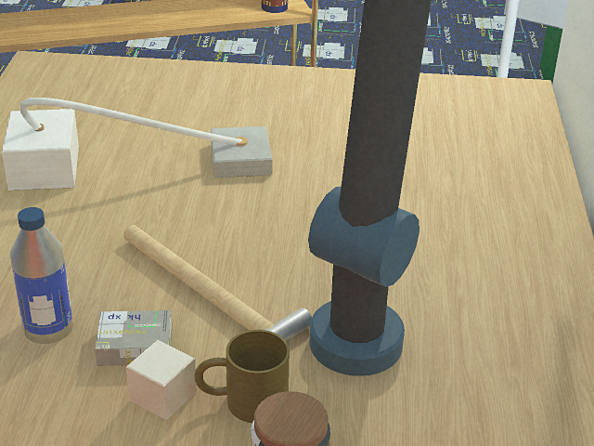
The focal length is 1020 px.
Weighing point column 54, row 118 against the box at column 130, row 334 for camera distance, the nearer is the box at column 130, row 334.
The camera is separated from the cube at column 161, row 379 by 3.8 feet.
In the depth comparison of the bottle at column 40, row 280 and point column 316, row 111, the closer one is the bottle at column 40, row 280.
